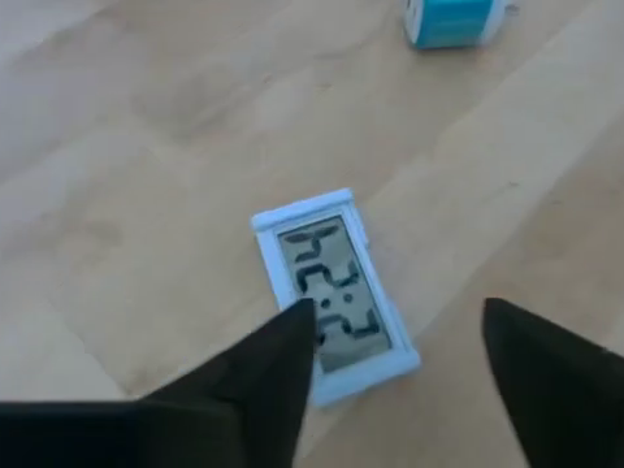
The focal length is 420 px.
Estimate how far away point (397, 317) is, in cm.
14.0
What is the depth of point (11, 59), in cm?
16.2
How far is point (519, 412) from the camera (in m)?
0.087
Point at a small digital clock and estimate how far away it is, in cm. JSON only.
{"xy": [332, 298], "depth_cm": 13.0}
